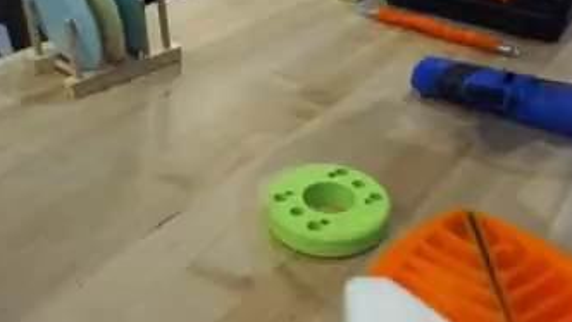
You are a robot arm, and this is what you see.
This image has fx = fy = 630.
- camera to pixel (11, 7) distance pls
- Somewhere near 1551 mm.
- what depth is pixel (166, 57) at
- Close to 656 mm.
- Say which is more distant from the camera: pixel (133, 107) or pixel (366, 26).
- I think pixel (366, 26).
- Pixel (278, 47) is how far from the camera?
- It's roughly 712 mm from the lens.
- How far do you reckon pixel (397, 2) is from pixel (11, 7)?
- It's about 1088 mm.
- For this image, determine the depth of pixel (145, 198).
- Around 474 mm.
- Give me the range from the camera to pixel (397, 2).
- Maybe 826 mm.
